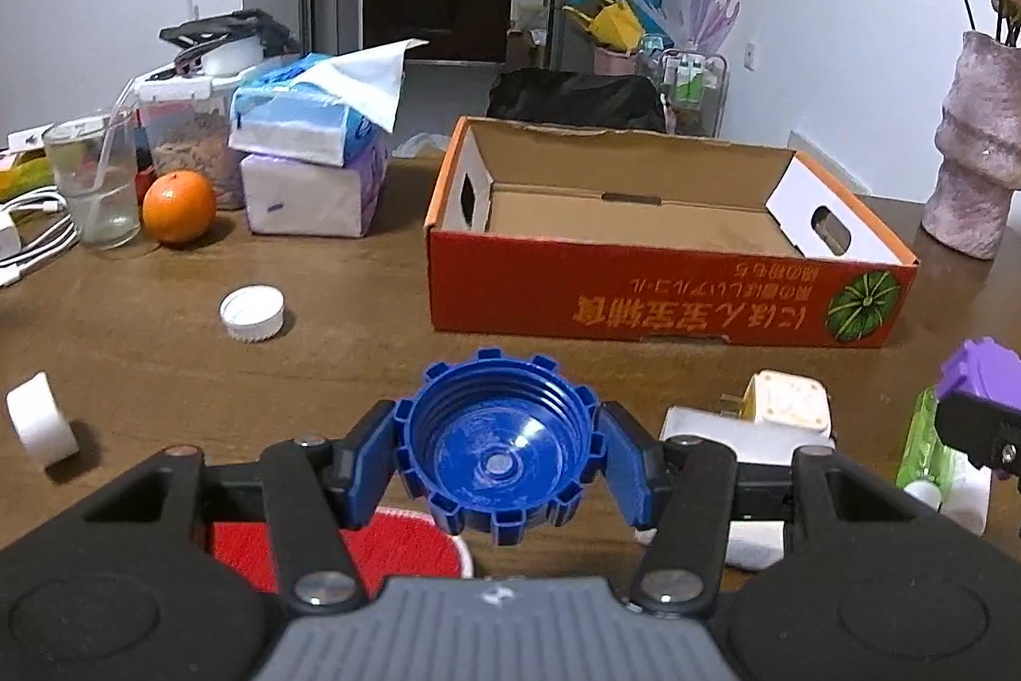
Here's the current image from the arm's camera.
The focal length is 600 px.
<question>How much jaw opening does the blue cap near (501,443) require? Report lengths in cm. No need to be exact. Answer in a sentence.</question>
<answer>Side to side, the width of the blue cap near (501,443) is about 5 cm.</answer>
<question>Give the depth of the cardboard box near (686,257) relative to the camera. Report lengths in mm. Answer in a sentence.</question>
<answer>The estimated depth of the cardboard box near (686,257) from the camera is 325 mm.</answer>
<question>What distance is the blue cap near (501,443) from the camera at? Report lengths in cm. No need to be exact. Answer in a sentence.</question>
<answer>The depth of the blue cap near (501,443) is 15 cm.</answer>
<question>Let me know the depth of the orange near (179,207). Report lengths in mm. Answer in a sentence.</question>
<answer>Relative to the camera, the orange near (179,207) sits at a depth of 416 mm.</answer>
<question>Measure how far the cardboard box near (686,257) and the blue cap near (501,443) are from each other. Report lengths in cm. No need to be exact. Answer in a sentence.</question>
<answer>The direct distance between the cardboard box near (686,257) and the blue cap near (501,443) works out to 21 cm.</answer>
